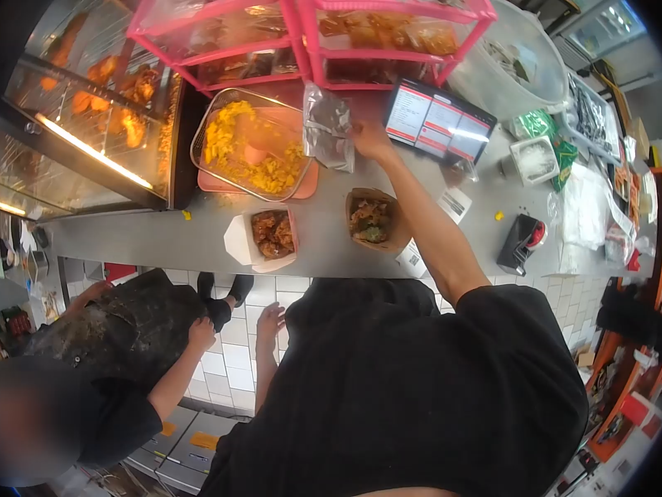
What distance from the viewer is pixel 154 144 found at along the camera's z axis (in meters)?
0.441

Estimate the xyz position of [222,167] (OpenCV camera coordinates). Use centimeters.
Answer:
(-25.7, -19.3, 54.9)

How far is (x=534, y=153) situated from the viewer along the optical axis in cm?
46.5

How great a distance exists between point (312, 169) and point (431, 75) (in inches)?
14.15

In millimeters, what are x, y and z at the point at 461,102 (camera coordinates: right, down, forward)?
(295, -319, 443)

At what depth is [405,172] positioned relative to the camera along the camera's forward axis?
0.386 metres

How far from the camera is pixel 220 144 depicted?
0.537 meters

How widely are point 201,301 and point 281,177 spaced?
0.599 m

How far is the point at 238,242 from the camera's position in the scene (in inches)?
18.79

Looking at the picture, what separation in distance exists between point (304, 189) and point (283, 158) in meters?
0.089

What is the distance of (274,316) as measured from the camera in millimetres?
643

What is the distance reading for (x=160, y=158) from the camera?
1.456 feet

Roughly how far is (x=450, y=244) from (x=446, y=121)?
32.9cm

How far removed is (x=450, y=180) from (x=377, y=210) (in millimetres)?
204

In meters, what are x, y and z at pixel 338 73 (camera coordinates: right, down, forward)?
(0.023, -0.416, 0.503)

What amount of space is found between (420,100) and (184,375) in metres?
0.953

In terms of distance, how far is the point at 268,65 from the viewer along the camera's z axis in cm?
51.3

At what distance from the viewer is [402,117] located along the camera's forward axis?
501 mm
